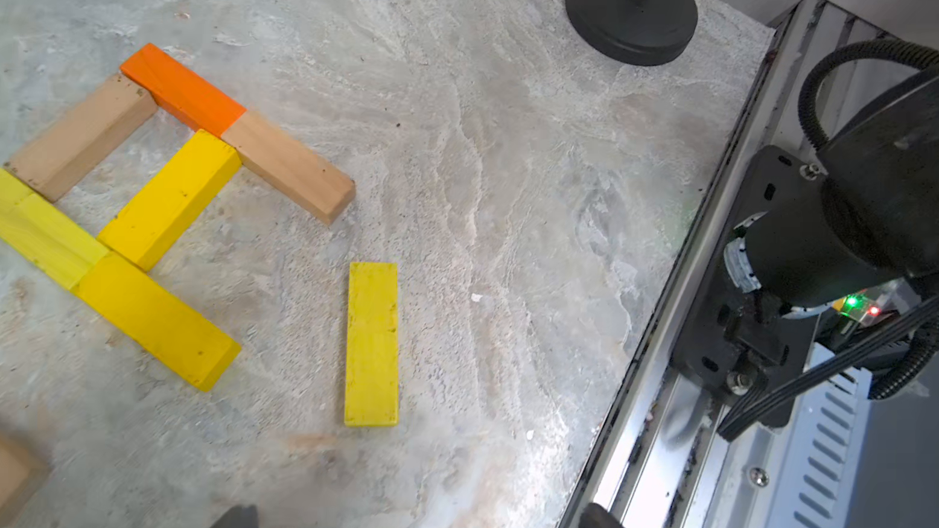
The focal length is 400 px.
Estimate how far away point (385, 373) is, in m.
0.220
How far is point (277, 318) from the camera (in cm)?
23.9
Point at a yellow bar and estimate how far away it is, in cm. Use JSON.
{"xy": [0, 201], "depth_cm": 23.3}
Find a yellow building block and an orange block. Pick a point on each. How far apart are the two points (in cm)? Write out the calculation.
Yellow building block: pixel (125, 296), depth ≈ 22.2 cm
Orange block: pixel (186, 95), depth ≈ 27.1 cm
Offset across the image ≈ 12.5 cm
Depth offset = 27.1 − 22.2 = 4.9 cm
Distance = √(offset across the image² + depth offset²) = √(12.5² + 4.9²) = 13.4 cm
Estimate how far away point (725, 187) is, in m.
0.304
